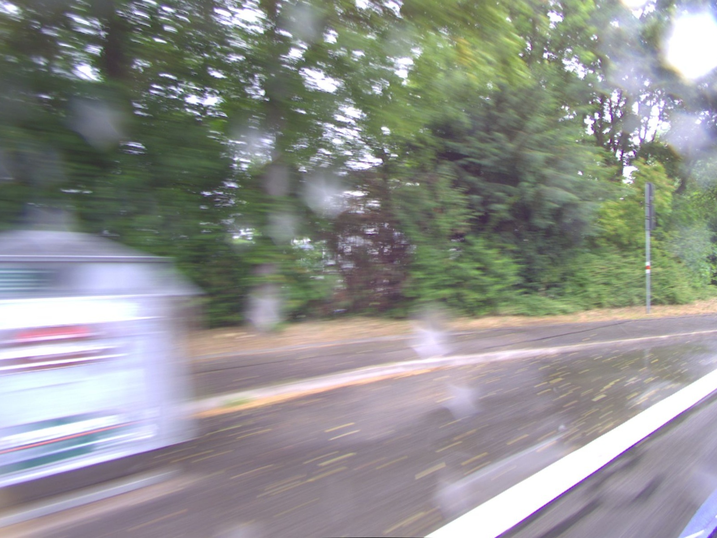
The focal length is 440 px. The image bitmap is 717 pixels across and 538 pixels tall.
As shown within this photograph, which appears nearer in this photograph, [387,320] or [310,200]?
[387,320]

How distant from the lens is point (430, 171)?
31.7 ft

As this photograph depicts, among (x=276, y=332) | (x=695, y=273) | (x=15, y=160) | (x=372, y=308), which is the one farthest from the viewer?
(x=695, y=273)

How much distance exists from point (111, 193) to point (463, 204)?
6.26 meters

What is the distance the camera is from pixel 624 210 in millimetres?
11766

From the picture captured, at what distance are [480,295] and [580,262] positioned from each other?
12.6 ft

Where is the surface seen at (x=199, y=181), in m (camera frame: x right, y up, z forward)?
(-2.35, 1.24, 6.69)

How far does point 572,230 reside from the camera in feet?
37.4

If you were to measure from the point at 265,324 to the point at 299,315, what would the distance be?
2.84 metres

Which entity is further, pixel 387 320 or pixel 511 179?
pixel 511 179

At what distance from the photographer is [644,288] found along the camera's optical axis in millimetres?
12637

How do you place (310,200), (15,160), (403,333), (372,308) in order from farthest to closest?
(310,200) → (372,308) → (403,333) → (15,160)

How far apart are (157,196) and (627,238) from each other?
11754 mm

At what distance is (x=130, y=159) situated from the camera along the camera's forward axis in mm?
5922

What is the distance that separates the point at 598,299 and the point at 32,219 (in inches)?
480

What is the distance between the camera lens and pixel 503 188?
1009 centimetres

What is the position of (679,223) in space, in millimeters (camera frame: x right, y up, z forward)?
(11145, 1506, 14981)

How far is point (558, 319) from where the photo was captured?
9.86m

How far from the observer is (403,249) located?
30.8ft

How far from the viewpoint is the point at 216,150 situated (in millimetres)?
6236

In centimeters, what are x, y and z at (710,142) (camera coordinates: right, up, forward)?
(1286, 443, 1568)

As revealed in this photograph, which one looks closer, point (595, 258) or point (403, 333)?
point (403, 333)

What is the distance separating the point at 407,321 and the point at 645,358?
831 cm
